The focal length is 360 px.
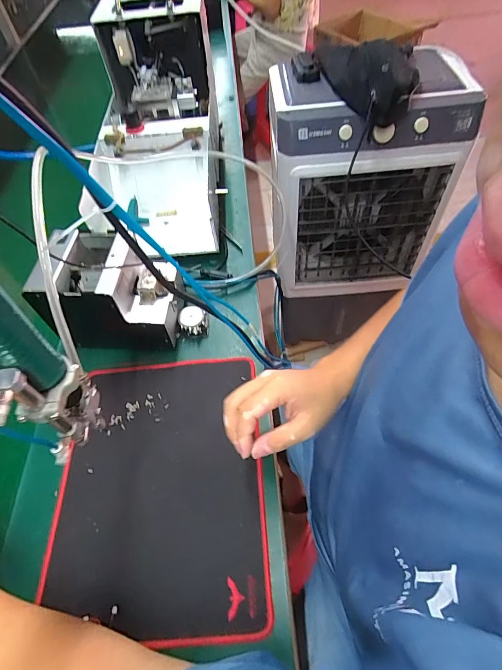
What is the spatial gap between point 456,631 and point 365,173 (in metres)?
0.763

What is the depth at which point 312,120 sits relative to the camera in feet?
2.321

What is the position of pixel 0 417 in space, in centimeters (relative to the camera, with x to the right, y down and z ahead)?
(-16.0, 5.3, 23.0)

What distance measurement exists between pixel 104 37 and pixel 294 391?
30.79 inches

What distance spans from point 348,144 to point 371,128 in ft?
0.186

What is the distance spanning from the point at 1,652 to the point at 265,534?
10.31 inches

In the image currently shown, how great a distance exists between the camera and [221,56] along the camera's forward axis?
1.240m

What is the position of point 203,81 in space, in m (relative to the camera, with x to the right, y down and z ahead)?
(-0.106, -0.559, 0.796)

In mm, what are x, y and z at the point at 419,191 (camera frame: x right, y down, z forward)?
(380, -322, 813)

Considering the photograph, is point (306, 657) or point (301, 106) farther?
point (301, 106)

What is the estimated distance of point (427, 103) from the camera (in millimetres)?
678

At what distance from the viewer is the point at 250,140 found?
6.737 ft

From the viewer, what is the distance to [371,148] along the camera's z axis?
0.710 metres

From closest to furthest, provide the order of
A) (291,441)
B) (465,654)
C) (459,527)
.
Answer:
(465,654), (459,527), (291,441)

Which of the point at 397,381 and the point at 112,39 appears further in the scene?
the point at 112,39

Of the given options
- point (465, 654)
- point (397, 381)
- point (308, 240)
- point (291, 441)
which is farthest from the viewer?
point (308, 240)

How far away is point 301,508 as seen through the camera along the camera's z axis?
104.1 cm

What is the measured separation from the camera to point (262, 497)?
458mm

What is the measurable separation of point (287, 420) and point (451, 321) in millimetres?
199

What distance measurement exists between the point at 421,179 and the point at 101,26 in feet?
2.321

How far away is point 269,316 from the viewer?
4.831 feet

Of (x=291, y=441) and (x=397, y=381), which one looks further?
(x=291, y=441)

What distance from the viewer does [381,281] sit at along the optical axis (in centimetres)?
103.0
